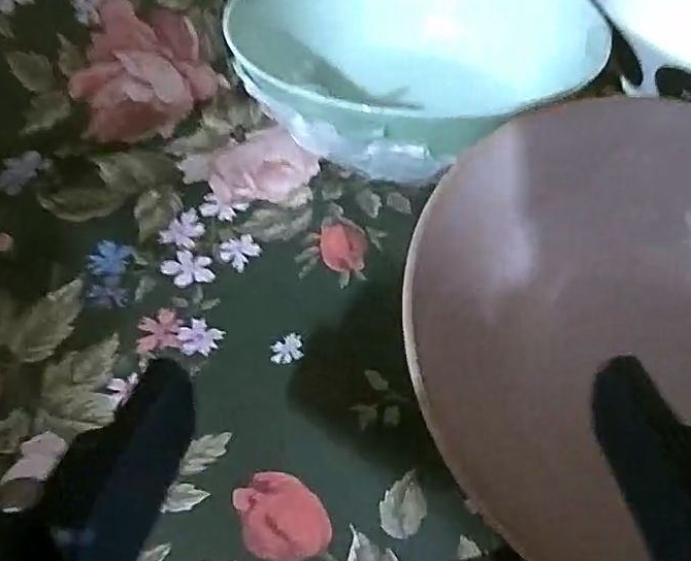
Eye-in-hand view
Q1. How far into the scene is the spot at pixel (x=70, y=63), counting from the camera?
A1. 19.3 centimeters

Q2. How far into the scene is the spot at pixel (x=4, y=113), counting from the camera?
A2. 18.2 centimeters

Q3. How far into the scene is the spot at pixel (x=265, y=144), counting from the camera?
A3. 23.9 centimeters

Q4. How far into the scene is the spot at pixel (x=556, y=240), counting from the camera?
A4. 18.3 centimeters

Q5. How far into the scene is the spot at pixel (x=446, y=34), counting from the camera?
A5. 26.9 centimeters

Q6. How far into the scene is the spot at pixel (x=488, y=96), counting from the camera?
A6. 25.7 centimeters

